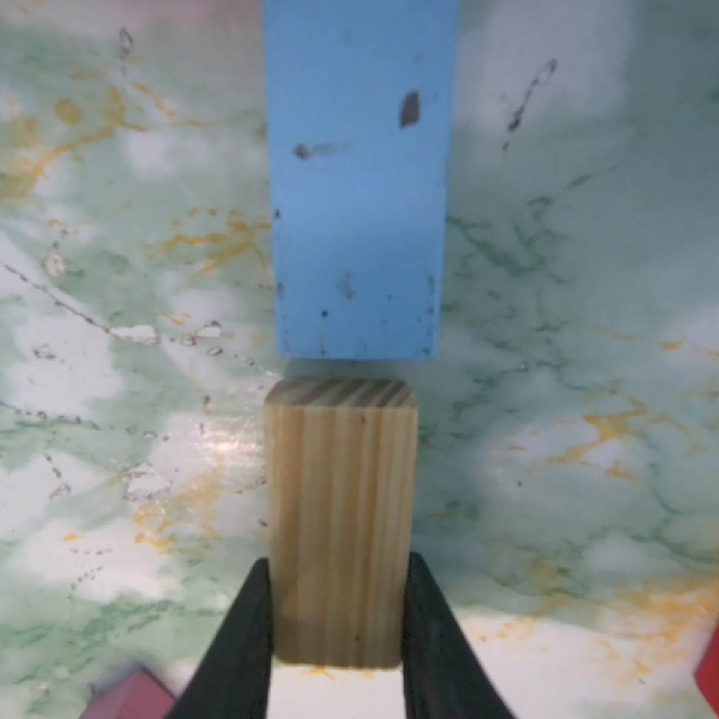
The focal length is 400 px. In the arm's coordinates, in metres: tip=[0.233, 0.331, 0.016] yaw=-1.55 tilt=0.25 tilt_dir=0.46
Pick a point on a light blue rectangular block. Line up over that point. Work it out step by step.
Light blue rectangular block: pixel (356, 186)
Going straight down, the gripper lands at: (324, 580)
Offset right in the picture ≈ 0.006 m
Offset up in the picture ≈ 0.080 m
Picture right, in the arm's axes = (cos(yaw), sin(yaw)) = (cos(-1.55), sin(-1.55)) = (0.021, -1.000)
Picture up, in the arm's axes = (-sin(yaw), cos(yaw)) = (1.000, 0.021)
Move = offset right × picture right + offset up × picture up = 0.006 × (0.021, -1.000) + 0.080 × (1.000, 0.021) = (0.080, -0.004) m
New position = tip + move = (0.233, 0.331) + (0.080, -0.004) = (0.313, 0.327) m
Distance to move = √(0.080² + (-0.004)²) = 0.080 m
Lined up before the move (within 0.02 m)? 0.080 ≥ 0.02, so no
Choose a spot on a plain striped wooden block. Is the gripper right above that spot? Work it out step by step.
Plain striped wooden block: pixel (340, 516)
Going straight down, the gripper lands at: (324, 580)
Offset right in the picture ≈ 0.004 m
Offset up in the picture ≈ 0.024 m
Picture right, in the arm's axes = (cos(yaw), sin(yaw)) = (cos(-1.55), sin(-1.55)) = (0.021, -1.000)
Picture up, in the arm's axes = (-sin(yaw), cos(yaw)) = (1.000, 0.021)
Move = offset right × picture right + offset up × picture up = 0.004 × (0.021, -1.000) + 0.024 × (1.000, 0.021) = (0.024, -0.003) m
New position = tip + move = (0.233, 0.331) + (0.024, -0.003) = (0.257, 0.328) m
Distance to move = √(0.024² + (-0.003)²) = 0.024 m
Lined up (within 0.02 m)? 0.024 ≥ 0.02, so no
